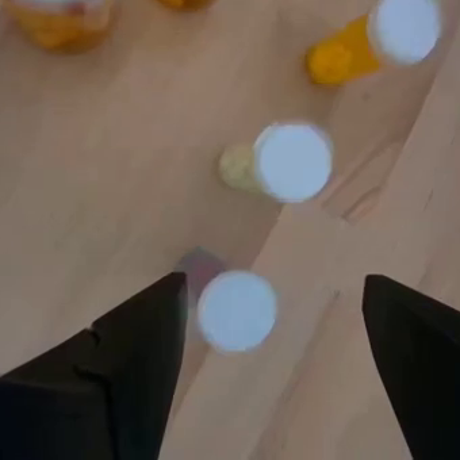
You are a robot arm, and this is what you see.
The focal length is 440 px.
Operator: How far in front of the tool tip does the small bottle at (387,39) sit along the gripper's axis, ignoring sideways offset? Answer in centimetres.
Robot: 6.9cm.
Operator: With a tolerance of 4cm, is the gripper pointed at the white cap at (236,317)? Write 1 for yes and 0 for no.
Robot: 1
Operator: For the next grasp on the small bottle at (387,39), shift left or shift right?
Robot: Right.
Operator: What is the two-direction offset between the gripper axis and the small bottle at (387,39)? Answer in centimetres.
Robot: 4.1cm to the right, then 6.3cm up.
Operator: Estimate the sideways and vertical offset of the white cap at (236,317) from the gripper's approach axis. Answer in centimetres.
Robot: 1.2cm to the left, then 2.5cm down.
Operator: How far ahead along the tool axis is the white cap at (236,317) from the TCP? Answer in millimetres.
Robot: 30mm.
